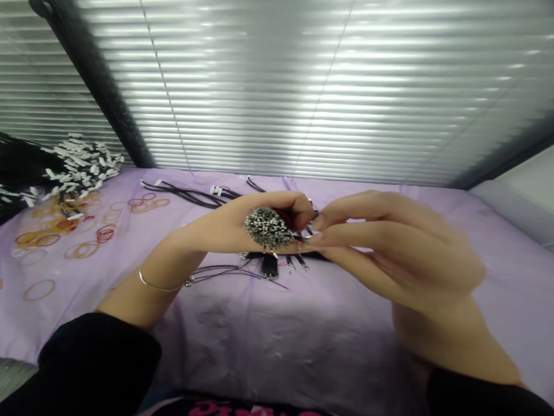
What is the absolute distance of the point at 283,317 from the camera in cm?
29.1

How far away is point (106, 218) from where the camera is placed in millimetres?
372

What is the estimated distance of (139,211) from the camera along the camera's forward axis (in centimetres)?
40.8

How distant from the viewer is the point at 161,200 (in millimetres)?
453

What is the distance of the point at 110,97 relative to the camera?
38.4 centimetres

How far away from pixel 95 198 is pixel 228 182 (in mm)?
383

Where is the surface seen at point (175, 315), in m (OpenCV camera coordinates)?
(-0.157, 0.222, 0.255)

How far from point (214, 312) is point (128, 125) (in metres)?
0.668

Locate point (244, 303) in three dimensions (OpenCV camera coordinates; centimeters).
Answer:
(-5.4, 20.6, 29.2)

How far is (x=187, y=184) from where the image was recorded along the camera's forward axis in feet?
1.637

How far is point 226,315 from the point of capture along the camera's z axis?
0.273 m

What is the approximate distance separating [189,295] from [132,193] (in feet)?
1.314

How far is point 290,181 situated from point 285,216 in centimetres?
44.6

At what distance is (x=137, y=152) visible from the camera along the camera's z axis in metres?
0.526

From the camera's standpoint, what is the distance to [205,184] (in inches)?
20.06

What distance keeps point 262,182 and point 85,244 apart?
1.605 ft

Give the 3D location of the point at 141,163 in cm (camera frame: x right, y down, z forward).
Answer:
(-47.1, -20.6, 55.3)
